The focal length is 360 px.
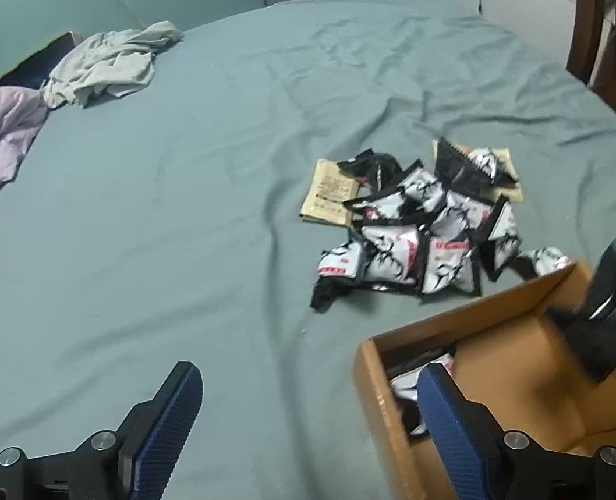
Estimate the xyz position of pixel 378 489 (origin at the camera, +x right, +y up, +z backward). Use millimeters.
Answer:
(47, -160, -199)

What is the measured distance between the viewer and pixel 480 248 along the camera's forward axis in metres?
0.27

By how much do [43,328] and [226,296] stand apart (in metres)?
0.21

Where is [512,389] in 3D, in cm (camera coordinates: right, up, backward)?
(15.6, -10.4, -22.8)

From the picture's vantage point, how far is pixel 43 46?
1147mm

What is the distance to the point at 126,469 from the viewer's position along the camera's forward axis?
0.06 meters

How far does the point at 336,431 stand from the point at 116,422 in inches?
6.87

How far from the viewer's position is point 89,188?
41.0 centimetres

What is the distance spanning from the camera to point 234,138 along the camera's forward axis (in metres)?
0.42

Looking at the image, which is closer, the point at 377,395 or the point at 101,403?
the point at 377,395

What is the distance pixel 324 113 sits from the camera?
1.423ft

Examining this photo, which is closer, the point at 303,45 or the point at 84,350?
the point at 84,350

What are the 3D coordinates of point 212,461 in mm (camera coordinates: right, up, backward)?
(-68, -149, -217)

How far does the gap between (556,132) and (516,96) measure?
3.54 inches

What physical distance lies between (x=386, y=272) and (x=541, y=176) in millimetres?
239

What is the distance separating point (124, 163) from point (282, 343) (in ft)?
1.11

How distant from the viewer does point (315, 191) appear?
1.117 feet

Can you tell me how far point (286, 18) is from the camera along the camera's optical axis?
0.69 meters

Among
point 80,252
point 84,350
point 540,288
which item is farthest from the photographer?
point 80,252

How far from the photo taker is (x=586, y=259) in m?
0.28

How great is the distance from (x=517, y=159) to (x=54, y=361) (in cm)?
53.6

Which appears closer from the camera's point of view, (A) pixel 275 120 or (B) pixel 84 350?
(B) pixel 84 350

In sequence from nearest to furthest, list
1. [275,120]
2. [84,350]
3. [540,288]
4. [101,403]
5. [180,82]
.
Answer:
[540,288] → [101,403] → [84,350] → [275,120] → [180,82]
